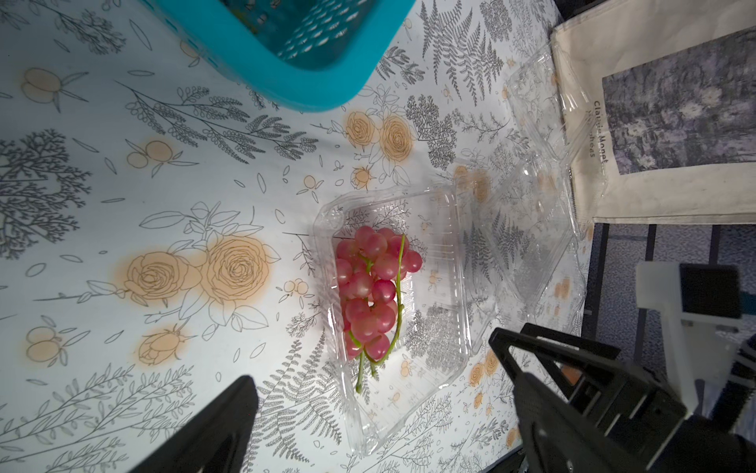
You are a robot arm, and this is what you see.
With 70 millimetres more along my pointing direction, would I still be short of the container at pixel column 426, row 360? Yes
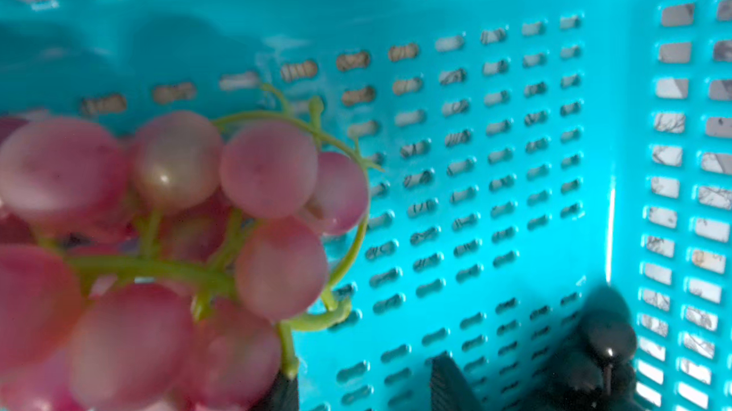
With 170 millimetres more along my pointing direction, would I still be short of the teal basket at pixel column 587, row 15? No
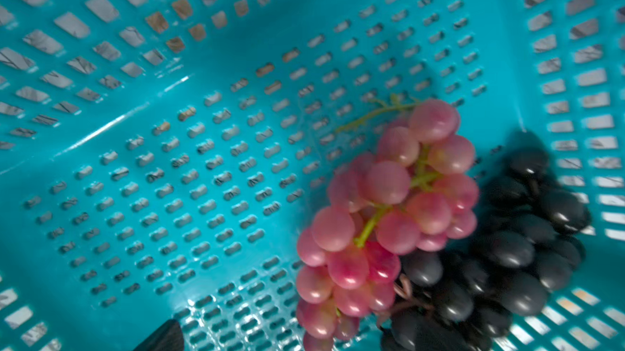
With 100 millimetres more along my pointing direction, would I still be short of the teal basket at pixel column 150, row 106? No
